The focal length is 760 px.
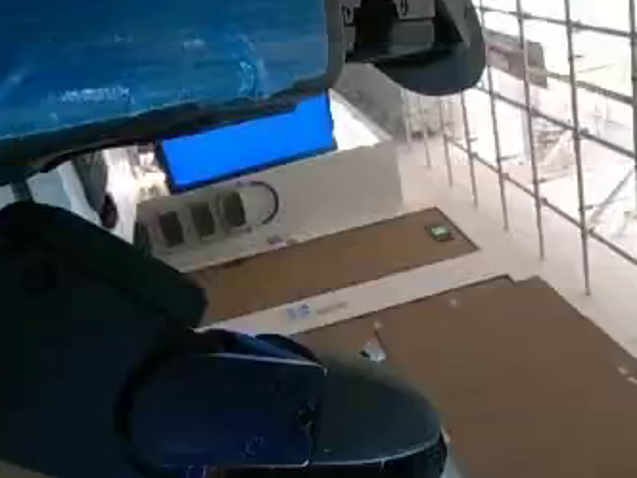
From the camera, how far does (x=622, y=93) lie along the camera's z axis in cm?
365.9

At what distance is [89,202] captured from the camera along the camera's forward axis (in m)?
1.274

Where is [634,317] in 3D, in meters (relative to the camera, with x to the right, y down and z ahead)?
(1.490, 0.370, 3.495)

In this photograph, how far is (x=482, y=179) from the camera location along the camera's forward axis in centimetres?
489.1

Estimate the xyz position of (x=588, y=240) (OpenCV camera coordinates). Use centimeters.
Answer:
(144.5, 0.9, 398.0)

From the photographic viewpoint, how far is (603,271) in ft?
12.539

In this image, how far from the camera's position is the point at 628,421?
2772 millimetres

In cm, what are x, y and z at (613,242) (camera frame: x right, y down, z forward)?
(152.8, 1.9, 384.3)

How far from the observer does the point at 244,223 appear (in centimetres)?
472.9

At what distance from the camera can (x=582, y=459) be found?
8.613 ft

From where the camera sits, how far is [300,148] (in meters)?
1.472

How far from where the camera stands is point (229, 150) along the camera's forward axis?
1438mm
